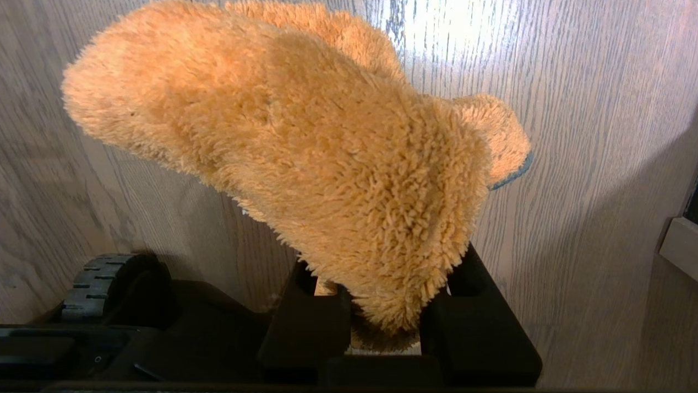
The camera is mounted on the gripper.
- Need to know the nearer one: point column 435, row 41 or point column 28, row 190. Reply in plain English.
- Going with point column 435, row 41.
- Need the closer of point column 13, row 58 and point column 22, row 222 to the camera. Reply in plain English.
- Pretty sure it's point column 13, row 58.
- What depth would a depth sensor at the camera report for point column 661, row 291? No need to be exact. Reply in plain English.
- Roughly 21in from the viewpoint.
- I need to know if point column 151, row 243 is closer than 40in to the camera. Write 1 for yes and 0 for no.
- 1
